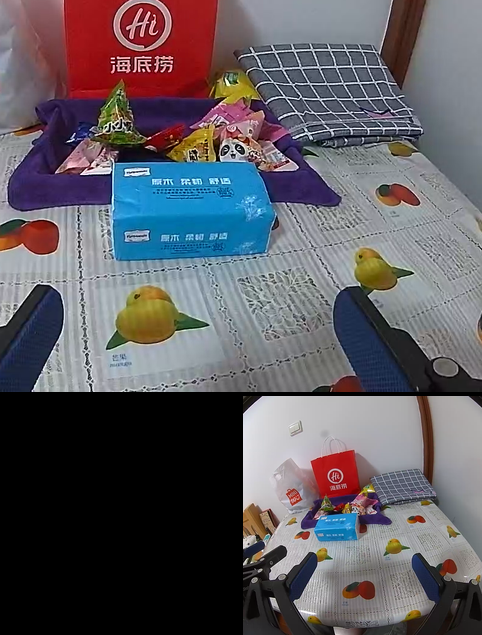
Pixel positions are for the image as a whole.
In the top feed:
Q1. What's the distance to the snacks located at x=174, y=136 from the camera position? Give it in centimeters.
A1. Around 46.1 centimeters.

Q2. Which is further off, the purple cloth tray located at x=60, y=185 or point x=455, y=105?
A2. Point x=455, y=105 lies farther out.

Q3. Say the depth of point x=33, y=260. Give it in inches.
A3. Point x=33, y=260 sits about 12.5 inches away.

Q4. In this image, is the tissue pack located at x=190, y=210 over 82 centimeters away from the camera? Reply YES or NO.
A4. NO

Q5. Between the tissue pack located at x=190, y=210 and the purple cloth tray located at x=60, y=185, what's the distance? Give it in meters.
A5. The distance is about 0.155 meters.

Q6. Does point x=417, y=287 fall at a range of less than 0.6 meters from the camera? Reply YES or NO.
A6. YES

